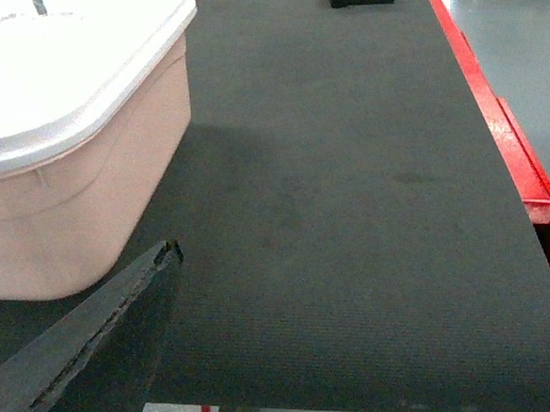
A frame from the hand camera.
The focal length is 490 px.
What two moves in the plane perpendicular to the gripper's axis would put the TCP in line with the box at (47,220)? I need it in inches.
left 7.4 in, then down 4.8 in
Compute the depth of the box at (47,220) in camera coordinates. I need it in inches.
12.0 in
